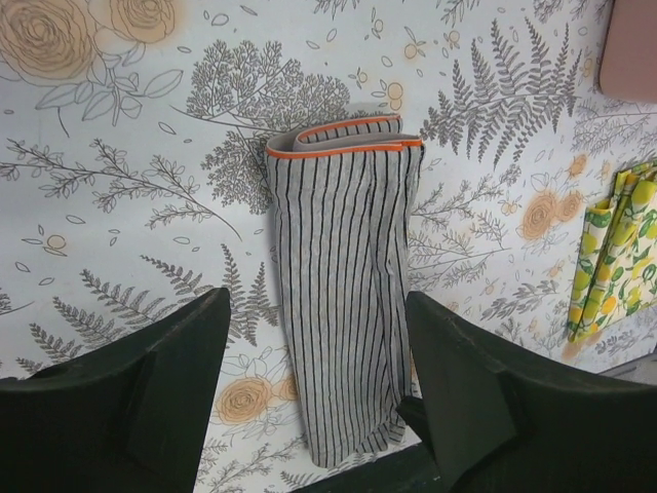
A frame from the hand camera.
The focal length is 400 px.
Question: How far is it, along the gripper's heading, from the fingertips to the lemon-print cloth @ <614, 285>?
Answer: roughly 0.167 m

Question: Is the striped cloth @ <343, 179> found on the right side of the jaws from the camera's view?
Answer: yes

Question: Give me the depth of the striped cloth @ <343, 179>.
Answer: roughly 0.225 m

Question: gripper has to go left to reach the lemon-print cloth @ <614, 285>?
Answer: no

